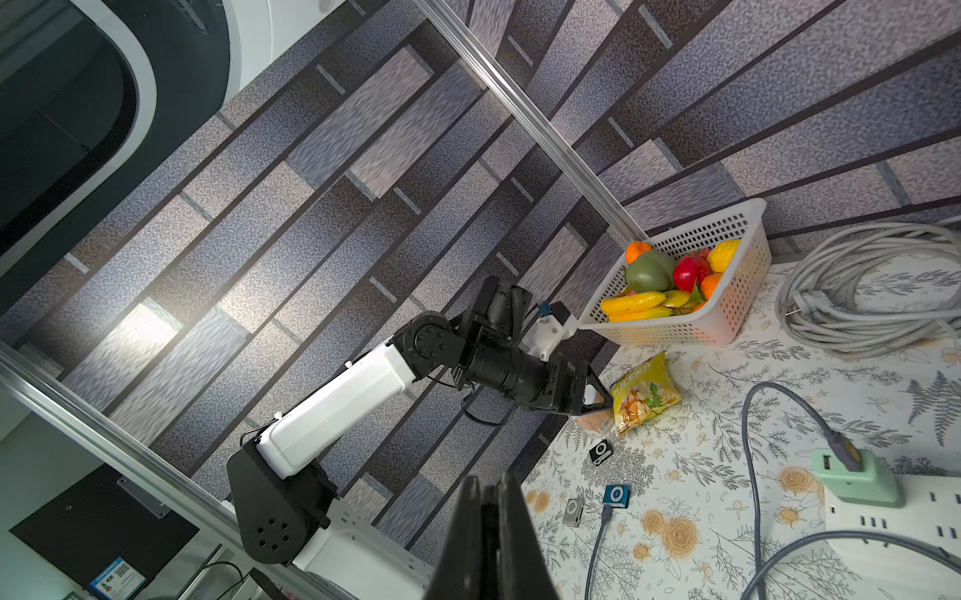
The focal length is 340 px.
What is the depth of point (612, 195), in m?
0.837
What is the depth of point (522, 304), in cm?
42.8
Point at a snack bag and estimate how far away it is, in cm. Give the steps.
Pixel: (645, 392)
Edge pixels: (613, 409), (670, 377)
Apparent span = sqrt((670 - 613)^2 + (409 - 377)^2) = 65 px
Physical span ≈ 10.8 cm
Depth = focal length * physical span / apparent span = 340 * 10.8 / 65 = 56.5 cm
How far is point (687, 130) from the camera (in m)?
0.585
